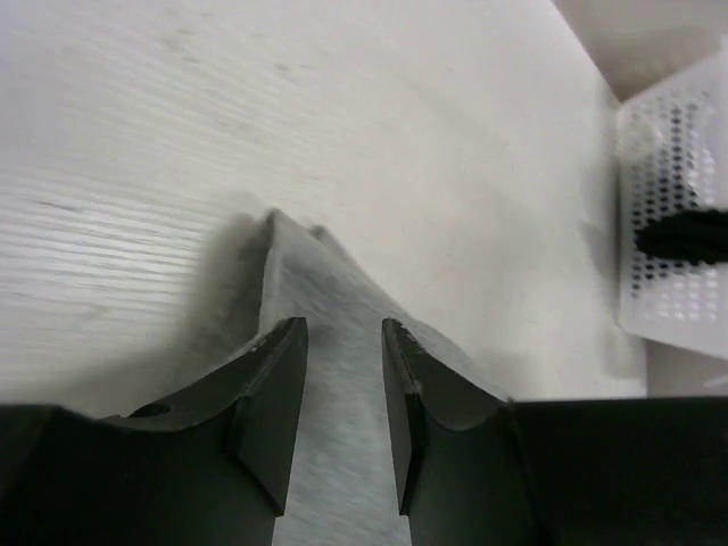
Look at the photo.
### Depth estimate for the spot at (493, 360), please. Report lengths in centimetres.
29.1

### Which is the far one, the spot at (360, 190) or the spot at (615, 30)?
spot at (615, 30)

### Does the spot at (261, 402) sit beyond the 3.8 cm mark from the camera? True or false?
True.

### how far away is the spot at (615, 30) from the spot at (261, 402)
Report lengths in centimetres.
55.3

